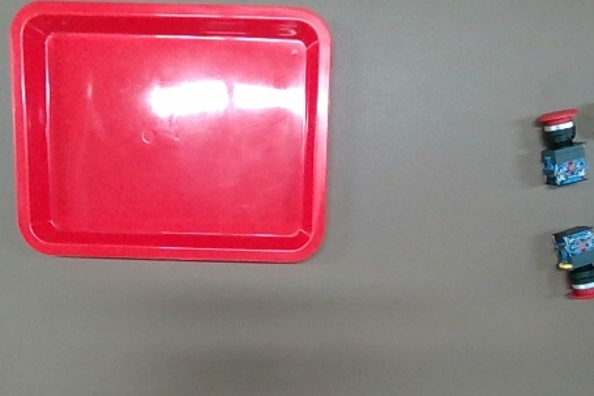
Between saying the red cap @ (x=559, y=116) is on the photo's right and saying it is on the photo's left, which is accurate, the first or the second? the first
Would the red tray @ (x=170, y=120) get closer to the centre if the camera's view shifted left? yes
